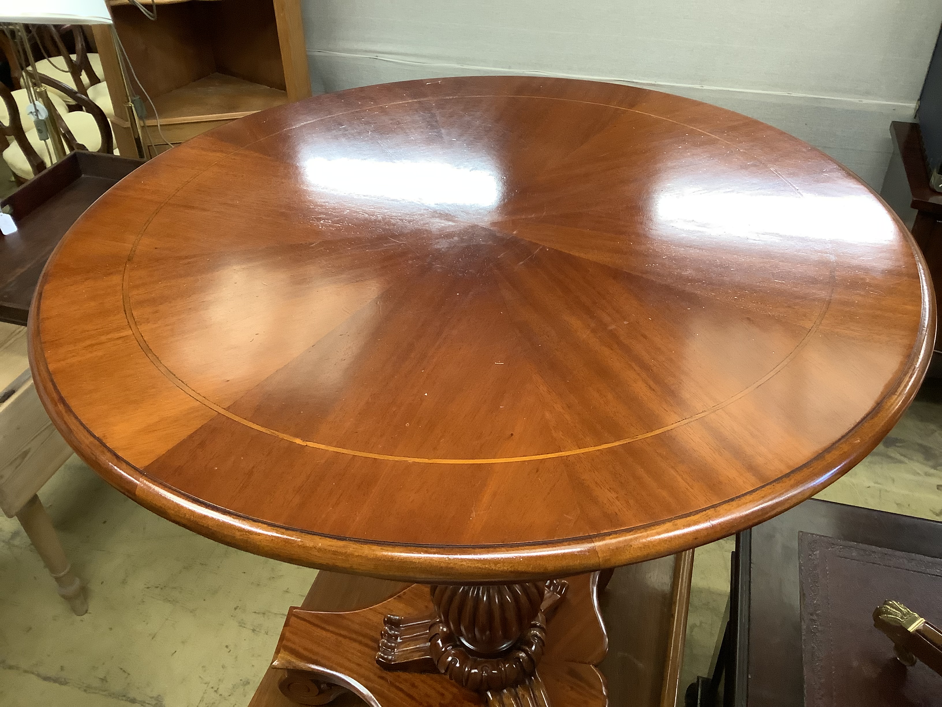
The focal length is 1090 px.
- the furniture leg at column 52, row 553 camera distance: 2.1m
- the spot at pixel column 644, row 543 or the spot at pixel column 205, row 312 in front: The spot at pixel column 644, row 543
- the spot at pixel column 437, row 31 depth (from camera): 2.8m
- range to the spot at pixel column 543, row 459: 1.4m
